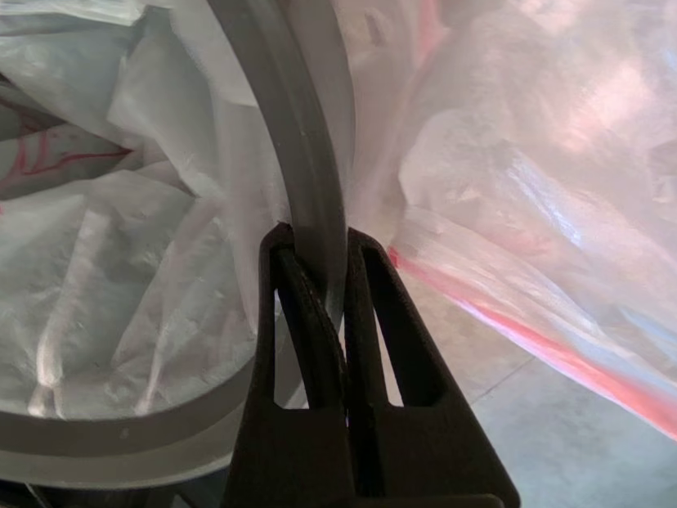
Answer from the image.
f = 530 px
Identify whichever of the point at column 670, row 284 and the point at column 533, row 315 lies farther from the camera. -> Of the point at column 670, row 284 and the point at column 533, row 315, the camera is farther from the point at column 533, row 315.
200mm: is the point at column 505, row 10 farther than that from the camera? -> Yep
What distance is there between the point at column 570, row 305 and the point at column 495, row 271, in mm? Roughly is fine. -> Taking depth into account, the point at column 570, row 305 and the point at column 495, row 271 are 47mm apart.
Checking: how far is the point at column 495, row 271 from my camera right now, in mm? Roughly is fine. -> The point at column 495, row 271 has a depth from the camera of 342mm.
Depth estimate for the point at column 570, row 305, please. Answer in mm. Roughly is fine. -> The distance between the lens and the point at column 570, row 305 is 316mm.
